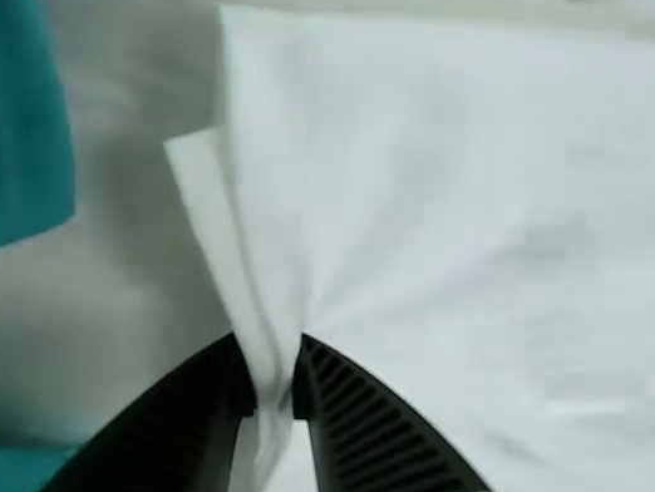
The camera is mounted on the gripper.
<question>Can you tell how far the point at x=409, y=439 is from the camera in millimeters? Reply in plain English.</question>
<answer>In this image, the depth of the point at x=409, y=439 is roughly 94 millimetres.</answer>
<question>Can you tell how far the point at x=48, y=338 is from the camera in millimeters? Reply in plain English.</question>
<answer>In this image, the depth of the point at x=48, y=338 is roughly 130 millimetres.</answer>
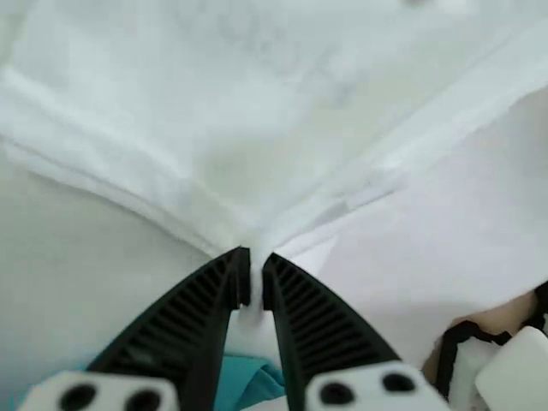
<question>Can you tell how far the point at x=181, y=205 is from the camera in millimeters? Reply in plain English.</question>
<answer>In this image, the depth of the point at x=181, y=205 is roughly 154 millimetres.</answer>
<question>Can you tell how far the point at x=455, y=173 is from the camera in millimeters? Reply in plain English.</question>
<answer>In this image, the depth of the point at x=455, y=173 is roughly 160 millimetres.</answer>
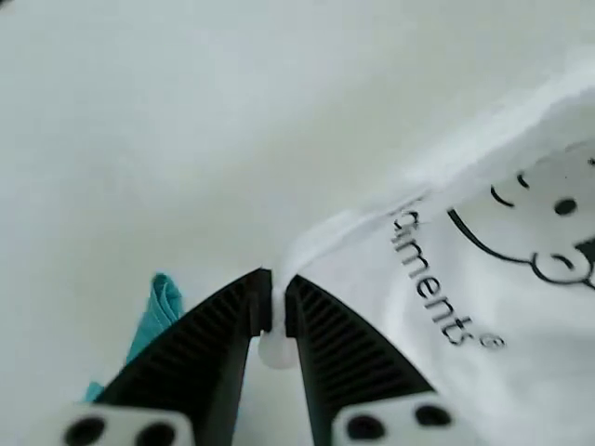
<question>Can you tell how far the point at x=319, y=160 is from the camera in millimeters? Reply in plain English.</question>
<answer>In this image, the depth of the point at x=319, y=160 is roughly 245 millimetres.</answer>
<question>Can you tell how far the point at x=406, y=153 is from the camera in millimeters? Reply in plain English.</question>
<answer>In this image, the depth of the point at x=406, y=153 is roughly 232 millimetres.</answer>
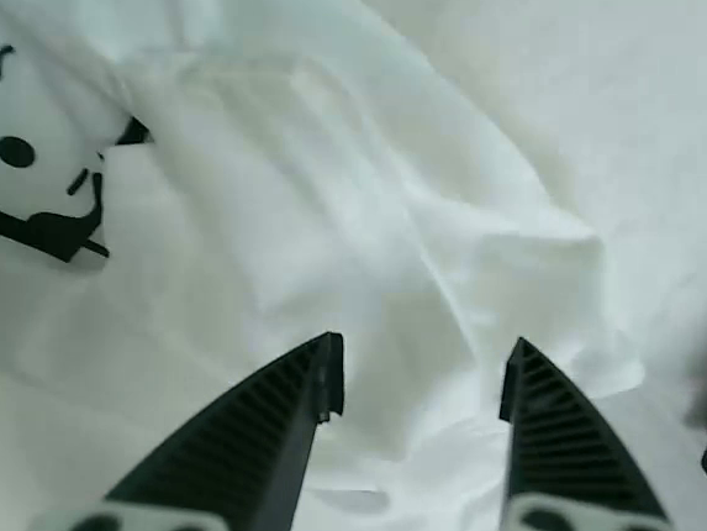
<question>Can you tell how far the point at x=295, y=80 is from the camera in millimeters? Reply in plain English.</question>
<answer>In this image, the depth of the point at x=295, y=80 is roughly 157 millimetres.</answer>
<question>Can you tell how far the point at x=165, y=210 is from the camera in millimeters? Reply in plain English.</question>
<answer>In this image, the depth of the point at x=165, y=210 is roughly 170 millimetres.</answer>
